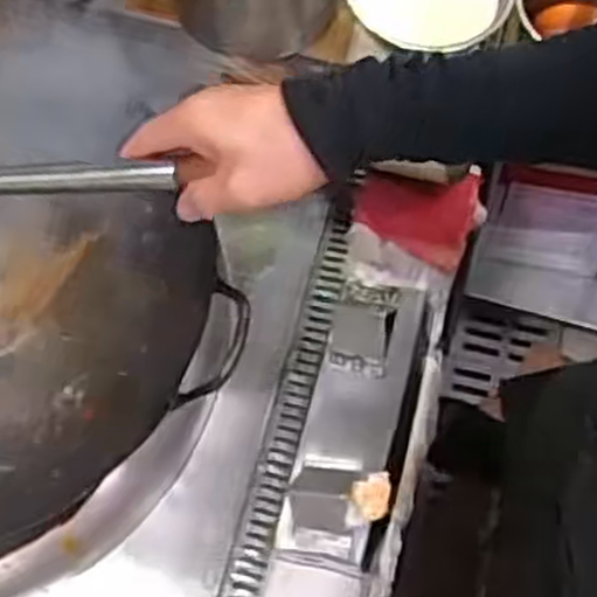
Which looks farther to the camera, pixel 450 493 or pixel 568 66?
pixel 450 493

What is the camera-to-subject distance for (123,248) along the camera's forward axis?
85.4 cm

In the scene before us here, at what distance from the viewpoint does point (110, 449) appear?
2.511 ft

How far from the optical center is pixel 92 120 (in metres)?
0.73

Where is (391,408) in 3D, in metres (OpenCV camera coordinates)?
(0.083, 0.097, 0.825)

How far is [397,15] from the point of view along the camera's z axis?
2.930 ft

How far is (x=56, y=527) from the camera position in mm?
782

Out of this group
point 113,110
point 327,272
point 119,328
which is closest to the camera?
point 113,110

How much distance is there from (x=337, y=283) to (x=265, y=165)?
403 mm

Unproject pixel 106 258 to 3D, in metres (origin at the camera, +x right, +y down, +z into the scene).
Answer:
(-0.173, -0.037, 0.856)

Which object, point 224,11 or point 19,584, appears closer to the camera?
point 19,584

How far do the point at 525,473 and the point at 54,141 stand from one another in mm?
495

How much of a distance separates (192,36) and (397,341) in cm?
41.5

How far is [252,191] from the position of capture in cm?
55.2

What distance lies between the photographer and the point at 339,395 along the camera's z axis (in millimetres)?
836

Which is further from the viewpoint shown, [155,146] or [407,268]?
[407,268]

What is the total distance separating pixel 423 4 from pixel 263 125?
1.426 feet

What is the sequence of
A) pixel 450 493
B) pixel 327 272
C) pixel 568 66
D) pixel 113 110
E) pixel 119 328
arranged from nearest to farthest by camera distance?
1. pixel 568 66
2. pixel 113 110
3. pixel 119 328
4. pixel 327 272
5. pixel 450 493

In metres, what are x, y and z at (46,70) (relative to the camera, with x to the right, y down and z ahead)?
(-0.191, -0.174, 0.713)

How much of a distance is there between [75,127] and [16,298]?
193 mm

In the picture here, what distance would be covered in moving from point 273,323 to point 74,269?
0.24 m

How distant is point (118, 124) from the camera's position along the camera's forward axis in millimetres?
739

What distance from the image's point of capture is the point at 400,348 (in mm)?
846
